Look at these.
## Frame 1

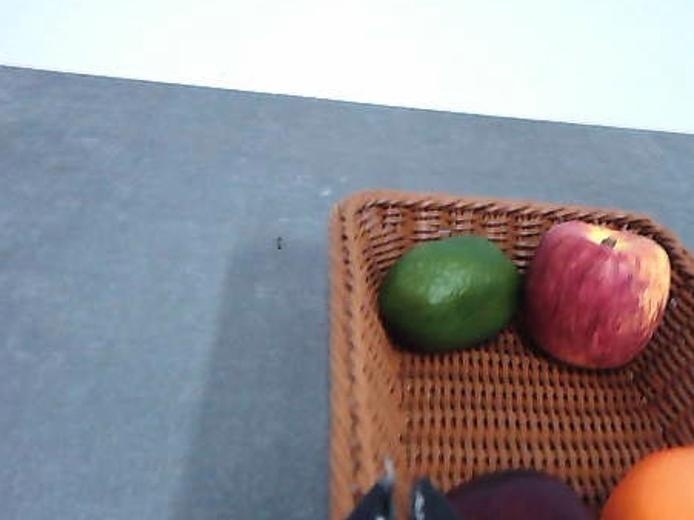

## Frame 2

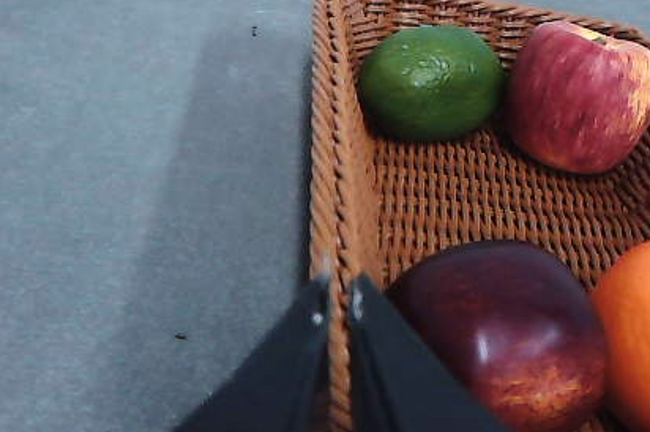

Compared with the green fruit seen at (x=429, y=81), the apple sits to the right in the photo.
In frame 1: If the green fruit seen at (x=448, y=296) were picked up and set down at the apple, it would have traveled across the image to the right.
